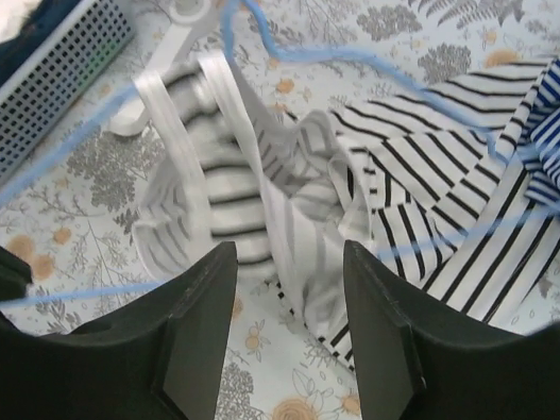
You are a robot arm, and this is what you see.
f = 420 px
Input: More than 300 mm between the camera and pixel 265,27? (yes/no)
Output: Yes.
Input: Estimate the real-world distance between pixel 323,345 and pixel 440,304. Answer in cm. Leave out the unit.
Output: 29.4
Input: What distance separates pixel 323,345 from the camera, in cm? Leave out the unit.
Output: 36.7
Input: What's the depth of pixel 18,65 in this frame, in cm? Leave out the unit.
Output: 42.3
